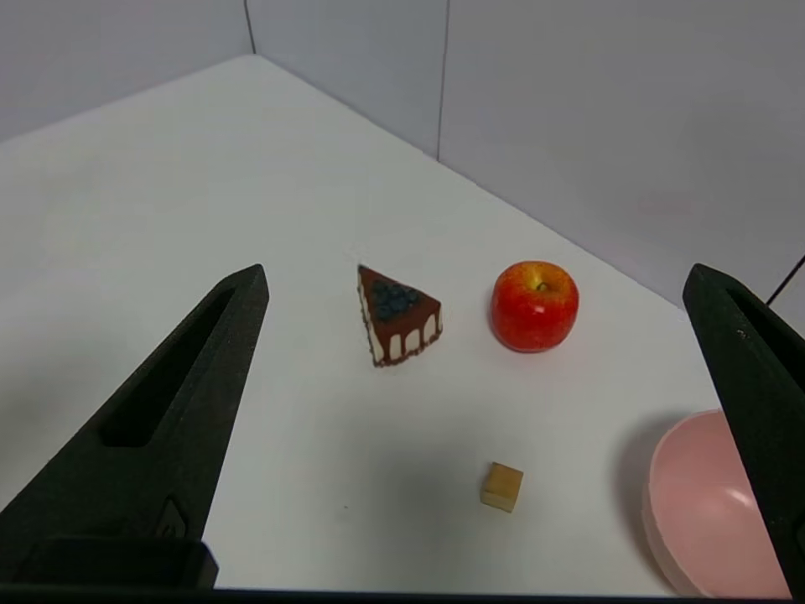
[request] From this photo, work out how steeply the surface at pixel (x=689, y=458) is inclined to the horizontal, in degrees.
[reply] approx. 62°
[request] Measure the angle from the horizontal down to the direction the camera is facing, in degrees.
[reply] approx. 49°
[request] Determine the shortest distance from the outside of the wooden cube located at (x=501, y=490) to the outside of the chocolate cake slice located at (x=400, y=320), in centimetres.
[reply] approx. 12.3 cm
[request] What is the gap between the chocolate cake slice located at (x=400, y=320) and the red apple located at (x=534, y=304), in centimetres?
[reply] approx. 4.4 cm
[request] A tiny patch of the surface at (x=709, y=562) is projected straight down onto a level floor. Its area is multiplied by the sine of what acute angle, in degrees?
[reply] approx. 88°
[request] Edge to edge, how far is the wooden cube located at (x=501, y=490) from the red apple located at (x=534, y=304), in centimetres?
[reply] approx. 11.2 cm
